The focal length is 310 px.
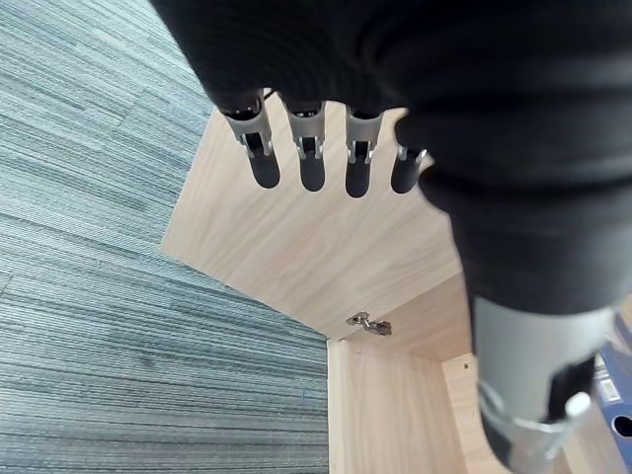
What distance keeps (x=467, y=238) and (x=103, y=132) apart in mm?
738

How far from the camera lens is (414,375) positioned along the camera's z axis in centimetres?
66.2

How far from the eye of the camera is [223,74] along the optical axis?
77mm

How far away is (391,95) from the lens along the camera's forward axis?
0.065 m

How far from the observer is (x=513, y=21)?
4.1cm

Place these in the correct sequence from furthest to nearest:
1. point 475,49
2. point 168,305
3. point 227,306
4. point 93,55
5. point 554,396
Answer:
point 93,55, point 227,306, point 168,305, point 554,396, point 475,49

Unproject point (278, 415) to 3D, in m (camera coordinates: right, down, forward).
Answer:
(-0.070, 0.261, 0.501)

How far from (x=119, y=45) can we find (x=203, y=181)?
0.674 m

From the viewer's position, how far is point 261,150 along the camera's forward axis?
0.140 m

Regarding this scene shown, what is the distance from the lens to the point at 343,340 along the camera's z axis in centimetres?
60.3

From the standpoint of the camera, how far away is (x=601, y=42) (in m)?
0.039

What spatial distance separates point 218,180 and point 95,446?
0.341m

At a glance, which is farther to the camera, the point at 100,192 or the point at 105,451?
the point at 100,192

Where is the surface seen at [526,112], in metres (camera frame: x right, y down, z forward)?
(0.030, -0.021, 0.045)

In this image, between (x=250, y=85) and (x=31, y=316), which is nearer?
(x=250, y=85)

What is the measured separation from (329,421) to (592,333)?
0.557 meters

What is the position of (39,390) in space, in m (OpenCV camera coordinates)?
(-0.324, 0.157, 0.352)

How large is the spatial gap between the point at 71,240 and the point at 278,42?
53.6cm

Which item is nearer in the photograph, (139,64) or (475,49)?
(475,49)

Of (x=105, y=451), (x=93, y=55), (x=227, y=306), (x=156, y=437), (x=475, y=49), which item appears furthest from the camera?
(x=93, y=55)

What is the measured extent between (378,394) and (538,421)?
21.82 inches

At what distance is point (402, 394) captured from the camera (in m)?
0.612

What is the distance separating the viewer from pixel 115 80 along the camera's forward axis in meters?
0.691
